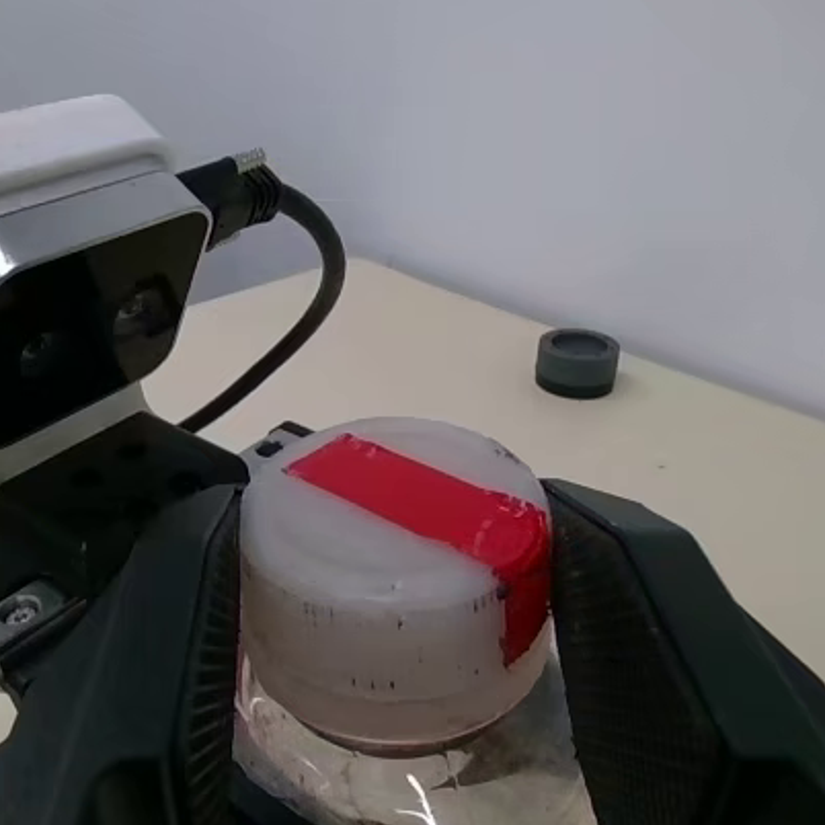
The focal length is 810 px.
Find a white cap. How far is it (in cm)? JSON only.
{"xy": [395, 629], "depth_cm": 8.5}
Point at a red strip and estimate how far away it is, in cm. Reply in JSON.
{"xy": [501, 530], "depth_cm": 9.2}
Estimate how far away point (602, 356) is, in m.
0.554
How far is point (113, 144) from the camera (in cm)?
11.7
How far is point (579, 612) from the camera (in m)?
0.089
